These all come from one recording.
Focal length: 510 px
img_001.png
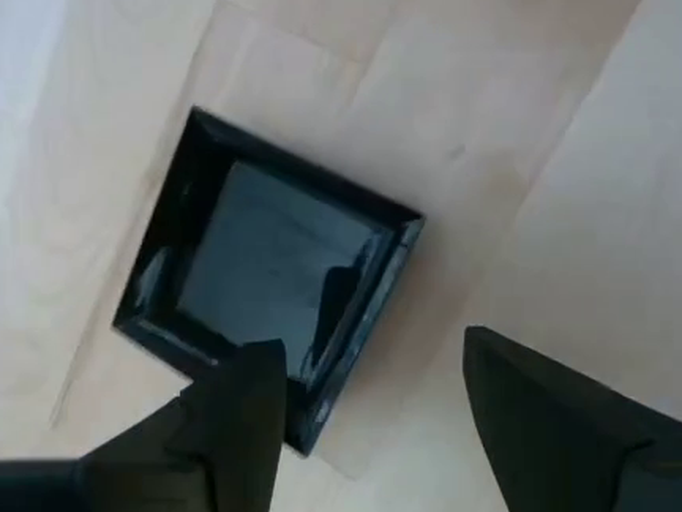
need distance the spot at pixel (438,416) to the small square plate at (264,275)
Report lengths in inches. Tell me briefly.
Around 2.1 inches.
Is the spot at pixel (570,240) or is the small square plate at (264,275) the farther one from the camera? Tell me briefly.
Probably the small square plate at (264,275).
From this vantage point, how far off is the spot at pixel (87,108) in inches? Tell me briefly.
About 5.8 inches from the camera.
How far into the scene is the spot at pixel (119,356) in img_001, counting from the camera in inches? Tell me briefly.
Close to 5.8 inches.
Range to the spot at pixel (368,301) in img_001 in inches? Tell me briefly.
Roughly 4.8 inches from the viewpoint.
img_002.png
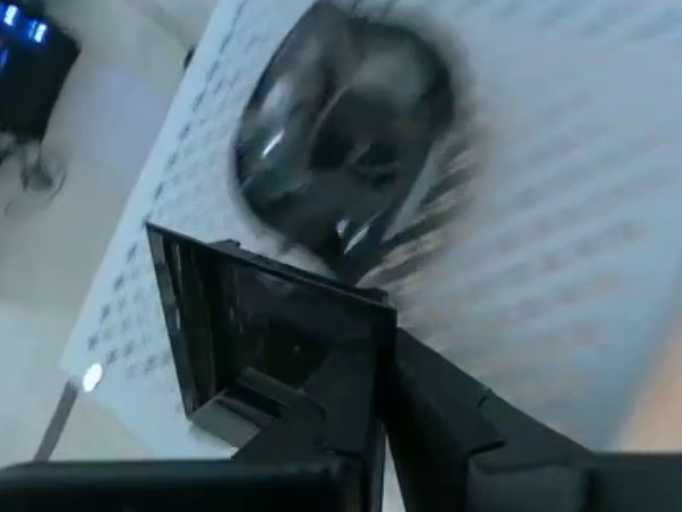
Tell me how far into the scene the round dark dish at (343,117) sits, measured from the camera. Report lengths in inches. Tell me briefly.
Roughly 7.0 inches.
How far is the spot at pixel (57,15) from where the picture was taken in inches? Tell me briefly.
Somewhere near 83.1 inches.
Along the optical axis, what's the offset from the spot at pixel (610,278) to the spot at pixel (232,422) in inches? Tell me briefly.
My estimate is -0.8 inches.
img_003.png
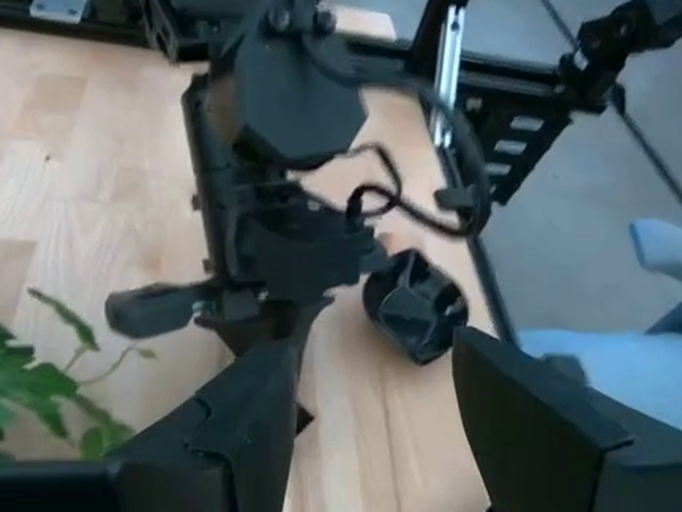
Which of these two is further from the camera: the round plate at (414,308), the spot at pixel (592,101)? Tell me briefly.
The spot at pixel (592,101) is the more distant one.
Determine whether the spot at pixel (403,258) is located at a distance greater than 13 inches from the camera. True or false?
true
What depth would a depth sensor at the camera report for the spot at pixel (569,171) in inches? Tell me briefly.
The depth is 84.5 inches.
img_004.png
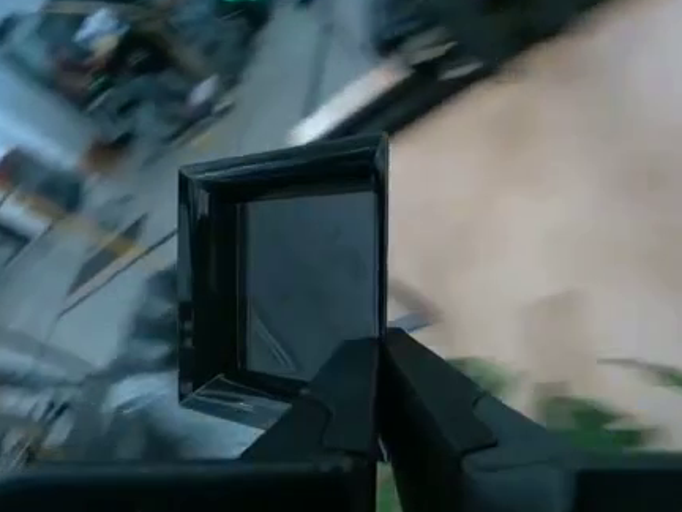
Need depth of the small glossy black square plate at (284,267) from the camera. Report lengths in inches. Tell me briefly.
Approximately 5.1 inches.
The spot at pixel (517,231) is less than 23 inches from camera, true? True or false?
true
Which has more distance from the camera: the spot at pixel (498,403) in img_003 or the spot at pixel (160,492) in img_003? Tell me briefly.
That's the spot at pixel (498,403) in img_003.
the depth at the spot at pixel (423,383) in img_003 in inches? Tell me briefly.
Its depth is about 15.5 inches.
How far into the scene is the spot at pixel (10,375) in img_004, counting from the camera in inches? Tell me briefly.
Around 112.3 inches.
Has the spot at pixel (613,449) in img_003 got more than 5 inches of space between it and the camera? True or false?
false
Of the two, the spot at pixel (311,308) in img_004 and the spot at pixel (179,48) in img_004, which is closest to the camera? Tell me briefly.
That would be the spot at pixel (311,308) in img_004.
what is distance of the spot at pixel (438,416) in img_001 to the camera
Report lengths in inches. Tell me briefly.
Its depth is about 4.7 inches.
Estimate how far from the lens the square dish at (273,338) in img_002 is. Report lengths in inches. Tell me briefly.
Somewhere near 4.6 inches.
